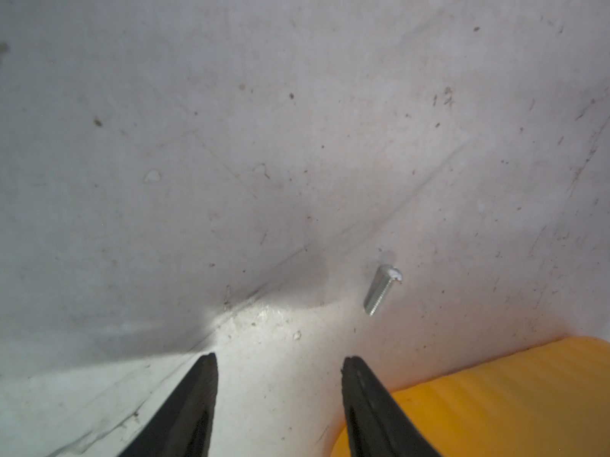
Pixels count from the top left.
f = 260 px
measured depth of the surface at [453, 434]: 11.9 cm
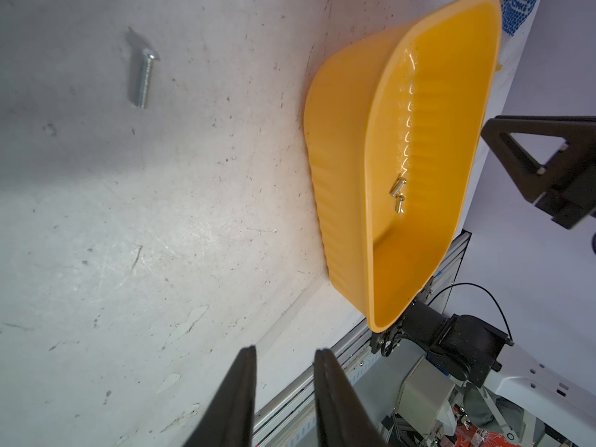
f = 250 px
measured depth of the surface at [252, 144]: 15.9 cm
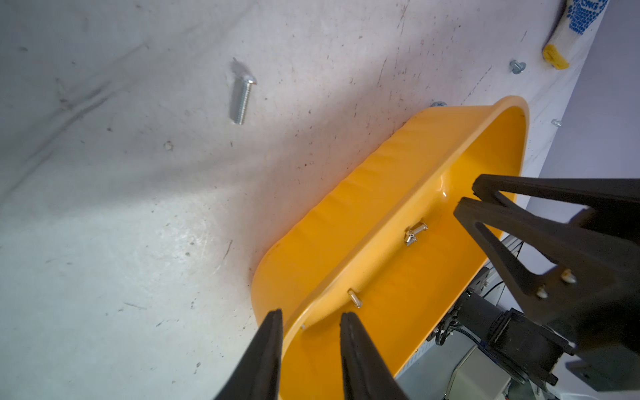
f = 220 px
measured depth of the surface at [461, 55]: 20.2 cm
